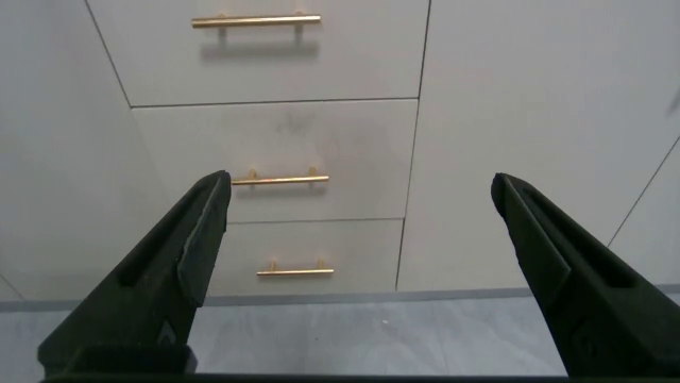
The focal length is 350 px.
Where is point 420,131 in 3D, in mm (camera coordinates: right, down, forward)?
(123, -89, 520)

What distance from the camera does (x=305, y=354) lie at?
0.715 meters

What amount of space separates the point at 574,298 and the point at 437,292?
762 millimetres

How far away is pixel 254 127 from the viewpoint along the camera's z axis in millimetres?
509

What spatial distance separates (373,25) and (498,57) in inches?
6.75

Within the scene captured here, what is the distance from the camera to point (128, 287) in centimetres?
7.6

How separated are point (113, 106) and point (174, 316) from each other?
0.508 metres

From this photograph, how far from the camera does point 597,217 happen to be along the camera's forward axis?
2.097 ft

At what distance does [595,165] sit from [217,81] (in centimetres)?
60.1

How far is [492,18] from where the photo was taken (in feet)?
1.383

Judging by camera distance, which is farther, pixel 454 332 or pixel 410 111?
pixel 454 332

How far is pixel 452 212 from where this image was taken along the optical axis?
62.6cm

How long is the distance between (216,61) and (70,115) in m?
0.236

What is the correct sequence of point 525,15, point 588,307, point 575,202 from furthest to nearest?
point 575,202, point 525,15, point 588,307

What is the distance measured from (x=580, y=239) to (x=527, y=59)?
448mm

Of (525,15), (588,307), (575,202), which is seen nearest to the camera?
(588,307)

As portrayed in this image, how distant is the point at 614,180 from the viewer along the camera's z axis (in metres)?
0.585

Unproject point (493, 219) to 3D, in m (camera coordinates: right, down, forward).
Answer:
(0.288, 0.053, 0.642)

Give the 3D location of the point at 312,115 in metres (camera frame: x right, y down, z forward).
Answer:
(-0.036, -0.109, 0.499)

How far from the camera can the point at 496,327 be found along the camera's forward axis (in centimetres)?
73.5

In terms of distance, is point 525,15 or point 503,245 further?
point 503,245

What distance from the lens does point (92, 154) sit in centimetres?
53.7

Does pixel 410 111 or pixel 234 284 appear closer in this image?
pixel 410 111
